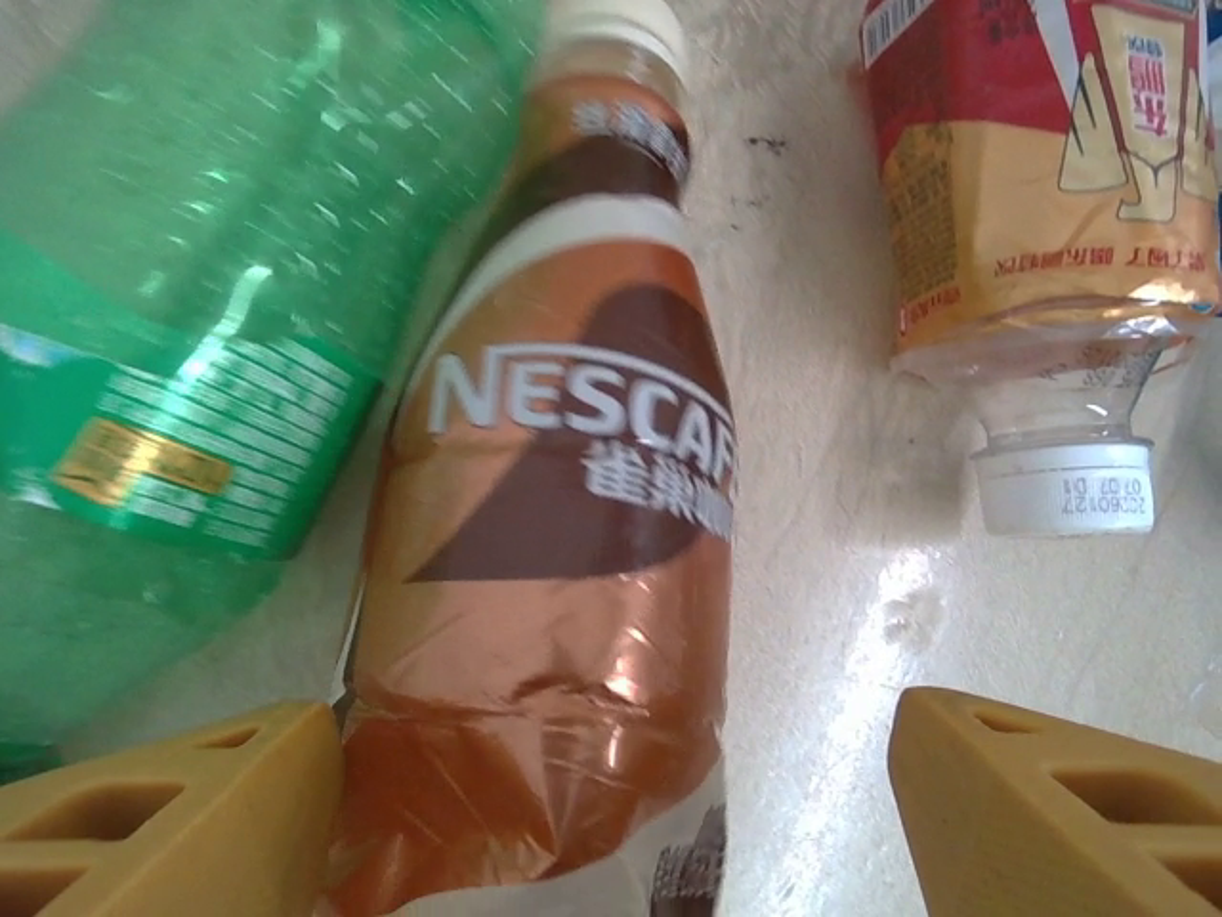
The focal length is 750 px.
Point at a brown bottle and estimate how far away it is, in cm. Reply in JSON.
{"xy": [537, 667], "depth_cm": 8.4}
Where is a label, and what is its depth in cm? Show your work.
Location: (218, 453)
Edges: (179, 542), (189, 355)
Size in the image = √((189 − 179)² + (542 − 355)²) = 187 px
Actual size ≈ 2.3 cm
Distance = focal length × actual size ÷ size in the image = 750 × 2.3 ÷ 187 = 9.2 cm
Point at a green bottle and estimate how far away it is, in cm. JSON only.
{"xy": [235, 176], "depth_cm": 9.5}
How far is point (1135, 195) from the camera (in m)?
0.13
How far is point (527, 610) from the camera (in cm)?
8.7
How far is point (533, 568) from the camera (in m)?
0.09
